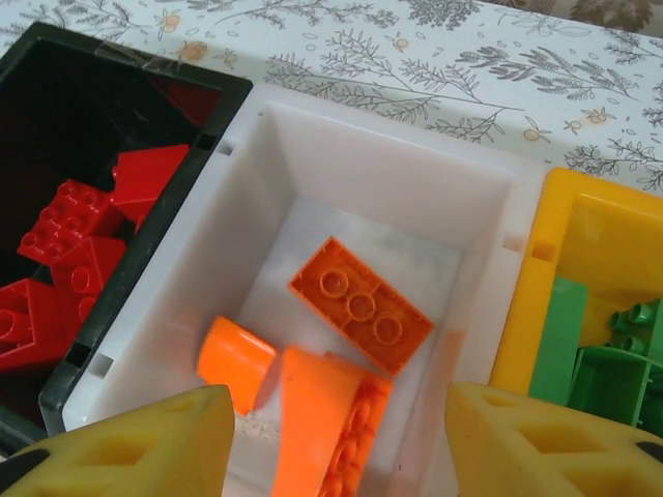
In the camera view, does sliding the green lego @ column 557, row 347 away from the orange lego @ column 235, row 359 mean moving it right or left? right
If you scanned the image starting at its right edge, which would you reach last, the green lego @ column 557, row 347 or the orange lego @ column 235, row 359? the orange lego
